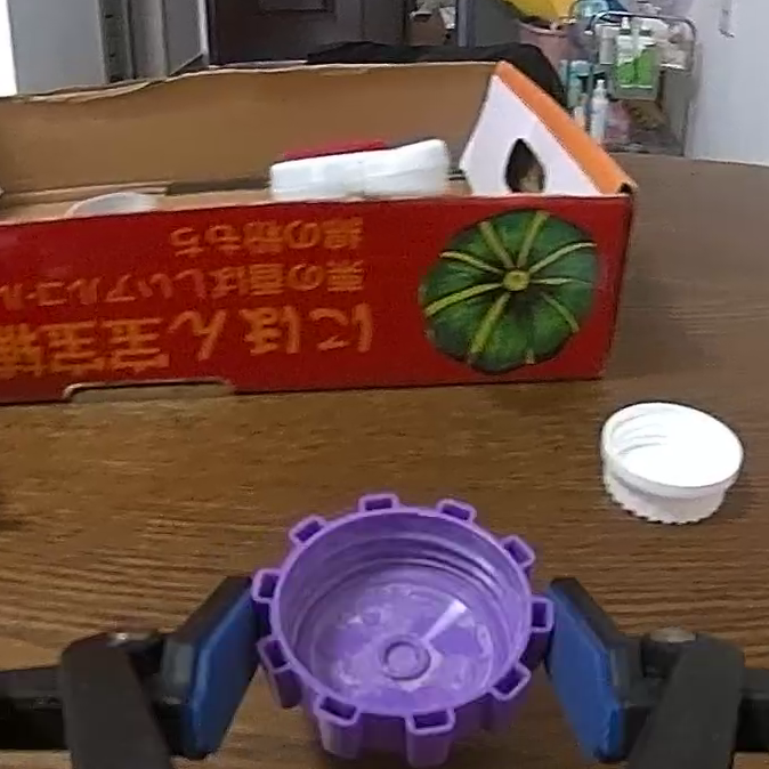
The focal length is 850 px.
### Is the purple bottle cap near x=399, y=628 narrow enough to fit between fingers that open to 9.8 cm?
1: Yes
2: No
1

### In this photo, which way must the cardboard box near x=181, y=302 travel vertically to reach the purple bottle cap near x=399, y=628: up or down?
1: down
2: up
1

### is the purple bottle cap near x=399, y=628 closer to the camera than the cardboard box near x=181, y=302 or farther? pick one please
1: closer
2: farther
1

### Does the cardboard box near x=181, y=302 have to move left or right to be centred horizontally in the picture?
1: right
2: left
1

